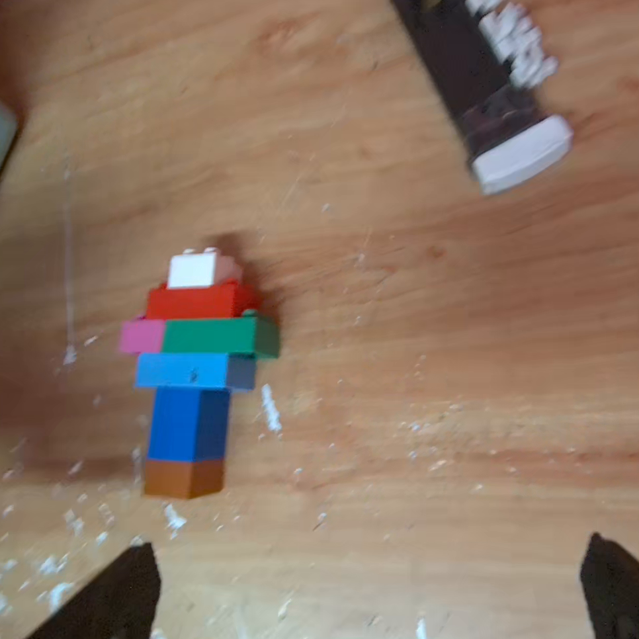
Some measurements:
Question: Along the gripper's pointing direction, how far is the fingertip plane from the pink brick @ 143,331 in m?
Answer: 0.177

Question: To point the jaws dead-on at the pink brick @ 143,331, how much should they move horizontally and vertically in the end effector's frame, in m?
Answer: left: 0.142 / down: 0.043

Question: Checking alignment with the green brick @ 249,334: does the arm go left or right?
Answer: left

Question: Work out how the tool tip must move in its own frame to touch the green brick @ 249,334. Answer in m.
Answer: left: 0.071 / down: 0.035 / forward: 0.159

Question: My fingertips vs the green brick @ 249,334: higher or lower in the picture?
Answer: lower

